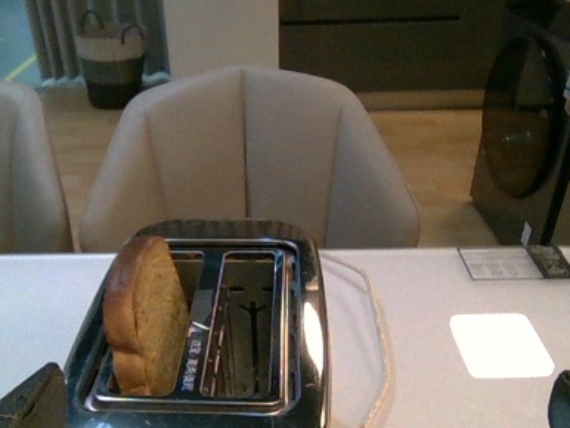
**Is the bread right of the gripper or left of it?**
left

**What is the depth gap between the gripper fingertips and the bread, along the approach direction only (m)? Leave out the unit.**
0.206

